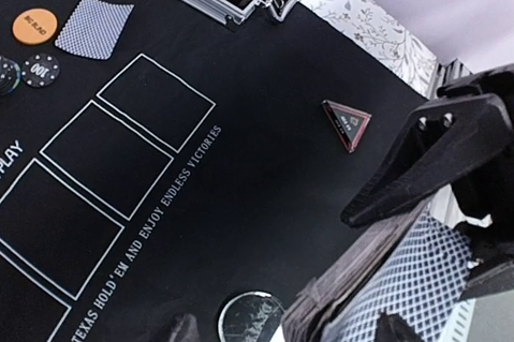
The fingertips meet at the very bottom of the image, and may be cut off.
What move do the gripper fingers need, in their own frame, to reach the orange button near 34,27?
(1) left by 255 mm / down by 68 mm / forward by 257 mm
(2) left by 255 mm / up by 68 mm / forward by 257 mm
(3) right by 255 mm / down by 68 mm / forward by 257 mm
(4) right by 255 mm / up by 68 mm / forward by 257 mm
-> (2) left by 255 mm / up by 68 mm / forward by 257 mm
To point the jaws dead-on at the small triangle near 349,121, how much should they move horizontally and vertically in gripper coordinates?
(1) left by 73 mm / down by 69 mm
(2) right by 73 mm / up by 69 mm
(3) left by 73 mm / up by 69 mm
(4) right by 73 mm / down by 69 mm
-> (4) right by 73 mm / down by 69 mm
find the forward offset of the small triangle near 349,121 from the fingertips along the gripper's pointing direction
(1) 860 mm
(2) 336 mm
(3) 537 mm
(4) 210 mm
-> (2) 336 mm
